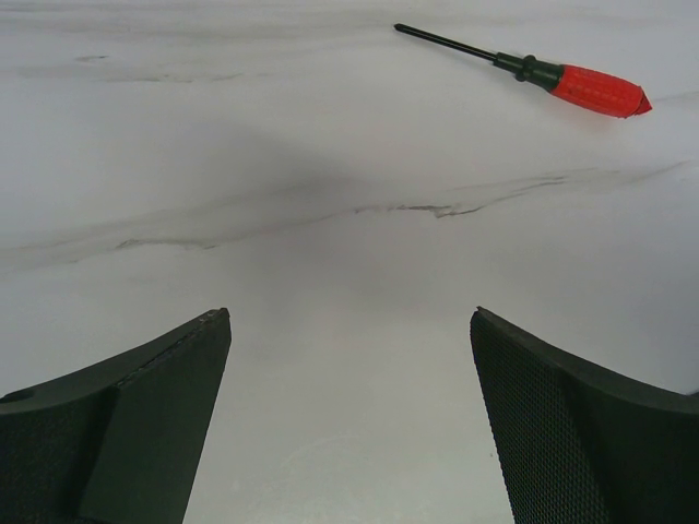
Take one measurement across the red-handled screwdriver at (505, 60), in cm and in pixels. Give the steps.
Physical size ≈ 18.5 cm
Edges: (396, 24), (650, 109)
Apparent size = √((650 − 396)² + (109 − 24)²) = 268 px
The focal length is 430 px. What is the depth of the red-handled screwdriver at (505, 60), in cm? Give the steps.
Depth = focal length × physical size / apparent size = 430 × 18.5 / 268 = 29.7 cm
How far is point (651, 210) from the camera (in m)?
0.283
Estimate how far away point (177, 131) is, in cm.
23.6
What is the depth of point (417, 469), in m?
0.228
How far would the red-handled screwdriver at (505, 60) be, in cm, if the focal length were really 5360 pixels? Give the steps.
Depth = focal length × physical size / apparent size = 5360 × 18.5 / 268 = 370.0 cm
